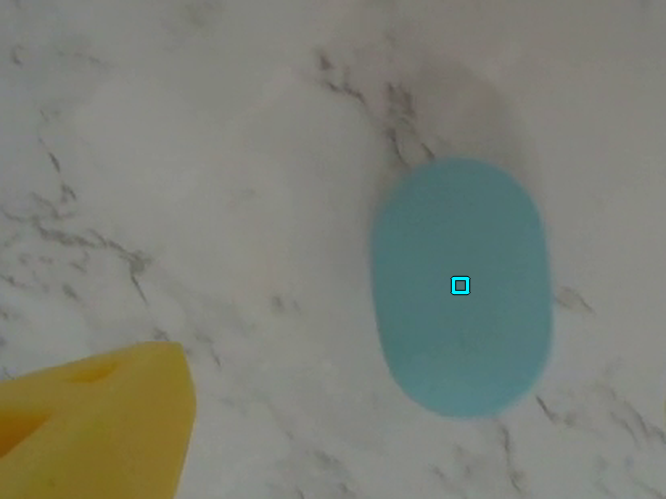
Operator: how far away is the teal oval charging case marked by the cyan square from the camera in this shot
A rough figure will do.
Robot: 5 in
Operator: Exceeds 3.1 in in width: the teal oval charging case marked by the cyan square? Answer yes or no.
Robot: no
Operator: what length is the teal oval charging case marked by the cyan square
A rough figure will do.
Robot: 2 in
